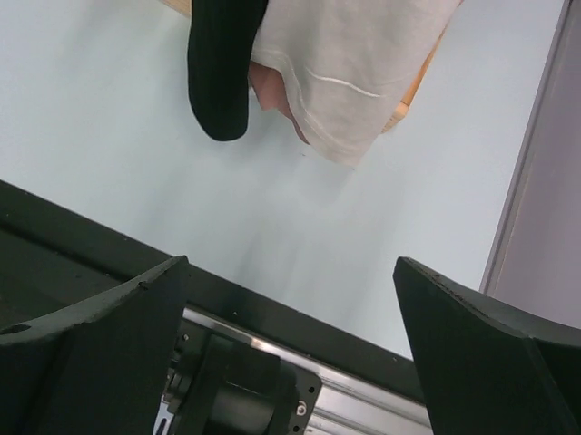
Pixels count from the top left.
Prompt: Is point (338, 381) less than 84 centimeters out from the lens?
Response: yes

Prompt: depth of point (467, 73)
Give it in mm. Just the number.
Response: 470

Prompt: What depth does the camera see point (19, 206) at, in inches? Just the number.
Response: 14

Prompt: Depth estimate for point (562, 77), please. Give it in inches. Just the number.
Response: 20

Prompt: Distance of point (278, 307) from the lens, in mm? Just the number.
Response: 382

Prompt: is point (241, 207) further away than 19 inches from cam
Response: no

